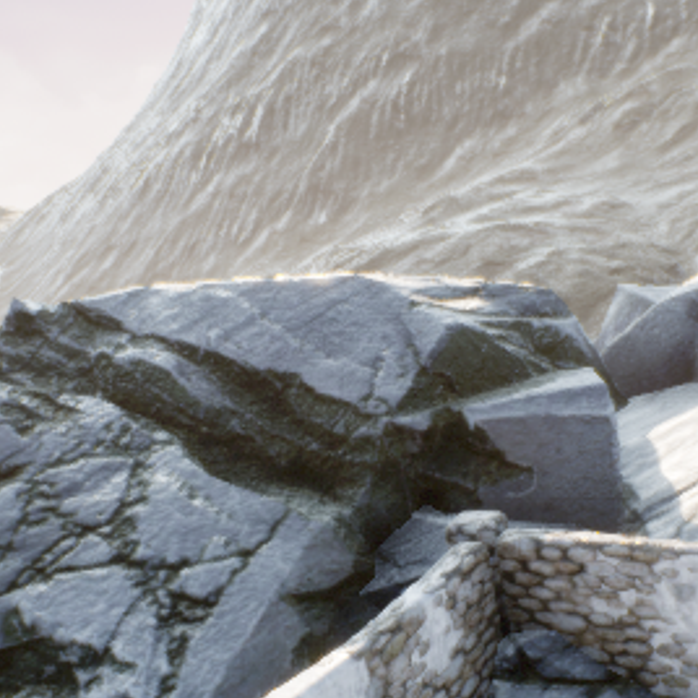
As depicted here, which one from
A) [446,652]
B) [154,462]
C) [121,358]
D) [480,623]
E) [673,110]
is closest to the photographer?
[446,652]

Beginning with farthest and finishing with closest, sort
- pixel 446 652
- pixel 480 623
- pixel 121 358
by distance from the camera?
pixel 121 358
pixel 480 623
pixel 446 652

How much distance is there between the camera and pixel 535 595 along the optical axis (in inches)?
436

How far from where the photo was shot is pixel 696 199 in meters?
43.2

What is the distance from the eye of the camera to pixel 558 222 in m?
44.5

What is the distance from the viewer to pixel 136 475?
44.1ft

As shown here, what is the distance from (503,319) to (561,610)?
24.8ft

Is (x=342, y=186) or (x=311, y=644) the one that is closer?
(x=311, y=644)

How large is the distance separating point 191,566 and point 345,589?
2.37 m

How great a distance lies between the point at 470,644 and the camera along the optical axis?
10.7m

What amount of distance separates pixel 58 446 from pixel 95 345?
2952 mm

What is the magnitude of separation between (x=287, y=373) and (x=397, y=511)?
3252 millimetres

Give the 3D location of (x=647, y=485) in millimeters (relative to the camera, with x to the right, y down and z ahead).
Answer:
(5010, 2355, 13832)

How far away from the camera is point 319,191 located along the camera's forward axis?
80943mm

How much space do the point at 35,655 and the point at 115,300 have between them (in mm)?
7769

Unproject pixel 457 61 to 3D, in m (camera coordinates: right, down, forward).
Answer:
(10.32, -27.06, 82.42)

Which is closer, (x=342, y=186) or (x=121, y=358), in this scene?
(x=121, y=358)

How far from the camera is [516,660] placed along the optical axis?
10995 millimetres

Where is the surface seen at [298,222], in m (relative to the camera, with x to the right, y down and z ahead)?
(-4.79, -11.44, 79.61)

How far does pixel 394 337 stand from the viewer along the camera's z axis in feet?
50.8

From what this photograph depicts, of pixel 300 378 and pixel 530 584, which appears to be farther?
pixel 300 378

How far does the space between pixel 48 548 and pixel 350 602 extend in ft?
15.3

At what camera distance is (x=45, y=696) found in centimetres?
1094
